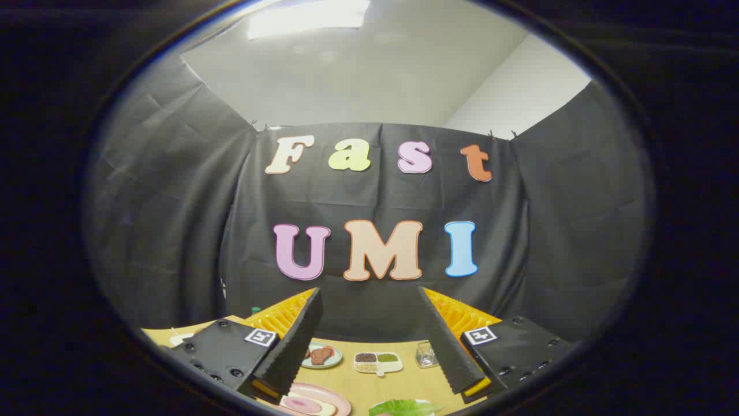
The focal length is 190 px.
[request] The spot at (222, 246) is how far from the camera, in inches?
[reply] The depth is 32.4 in.
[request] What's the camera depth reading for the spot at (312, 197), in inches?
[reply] It's 37.6 in away.
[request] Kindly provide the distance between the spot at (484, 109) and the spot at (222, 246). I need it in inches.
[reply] Close to 106.2 in.
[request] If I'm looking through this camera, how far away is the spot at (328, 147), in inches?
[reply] Its depth is about 41.7 in.
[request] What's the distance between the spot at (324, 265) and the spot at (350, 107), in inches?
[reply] Just about 92.0 in.
